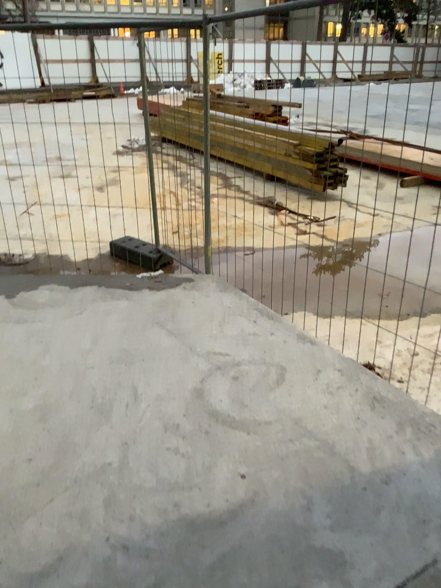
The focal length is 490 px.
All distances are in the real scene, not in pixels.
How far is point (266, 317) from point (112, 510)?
1.64 meters

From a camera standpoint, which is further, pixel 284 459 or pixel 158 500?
pixel 284 459

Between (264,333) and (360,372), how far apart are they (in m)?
0.65

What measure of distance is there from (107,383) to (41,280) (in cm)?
171

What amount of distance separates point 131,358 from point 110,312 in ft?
2.16

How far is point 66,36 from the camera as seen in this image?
10.3 feet

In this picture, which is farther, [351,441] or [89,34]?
[89,34]

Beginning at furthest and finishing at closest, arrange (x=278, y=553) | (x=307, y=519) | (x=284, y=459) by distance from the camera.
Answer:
(x=284, y=459) → (x=307, y=519) → (x=278, y=553)

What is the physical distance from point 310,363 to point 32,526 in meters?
1.48

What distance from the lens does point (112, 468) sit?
1.90 meters

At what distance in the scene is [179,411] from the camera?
222cm

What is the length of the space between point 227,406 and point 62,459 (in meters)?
0.74

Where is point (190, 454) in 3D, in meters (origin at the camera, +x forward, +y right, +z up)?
(1.95, -0.12, -0.67)

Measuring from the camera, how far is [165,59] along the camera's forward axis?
11.2 ft

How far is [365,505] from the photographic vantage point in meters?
1.68

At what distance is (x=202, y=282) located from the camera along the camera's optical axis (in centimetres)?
364

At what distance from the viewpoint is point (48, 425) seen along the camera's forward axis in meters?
2.17

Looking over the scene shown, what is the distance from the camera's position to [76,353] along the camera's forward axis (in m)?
2.74

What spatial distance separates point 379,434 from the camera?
2.01 m

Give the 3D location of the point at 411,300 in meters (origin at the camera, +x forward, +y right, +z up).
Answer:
(3.56, 1.40, -0.10)

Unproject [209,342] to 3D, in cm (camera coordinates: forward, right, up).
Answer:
(281, -6, -32)

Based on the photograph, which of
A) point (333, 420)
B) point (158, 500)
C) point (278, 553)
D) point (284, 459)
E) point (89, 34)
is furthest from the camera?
point (89, 34)

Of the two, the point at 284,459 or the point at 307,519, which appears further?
the point at 284,459
